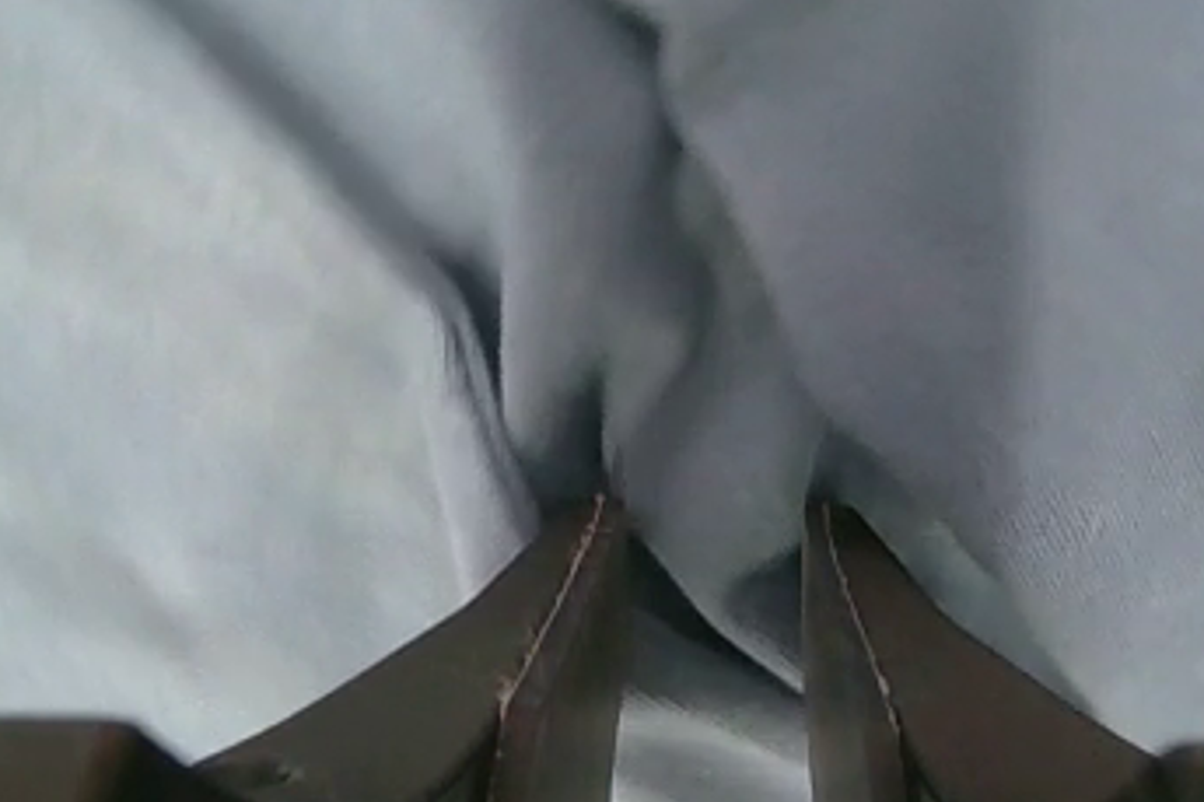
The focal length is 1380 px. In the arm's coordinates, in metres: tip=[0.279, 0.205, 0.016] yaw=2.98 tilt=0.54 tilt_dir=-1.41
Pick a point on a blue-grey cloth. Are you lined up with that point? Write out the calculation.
Blue-grey cloth: pixel (1149, 61)
Going straight down, the gripper lands at: (704, 538)
Error right in the image: about 0.040 m
Error up in the image: about 0.054 m
Image right, in the arm's axes = (cos(yaw), sin(yaw)) = (cos(2.98), sin(2.98)) = (-0.987, 0.161)
Image up, in the arm's axes = (-sin(yaw), cos(yaw)) = (-0.161, -0.987)
Move = error right * image right + error up * image up = 0.040 * (-0.987, 0.161) + 0.054 * (-0.161, -0.987) = (-0.048, -0.047) m
Target = tip + move = (0.279, 0.205) + (-0.048, -0.047) = (0.231, 0.158) m
Distance to move = sqrt((-0.048)^2 + (-0.047)^2) = 0.067 m
Lined up (within 0.02 m)? 0.067 >= 0.02, so no
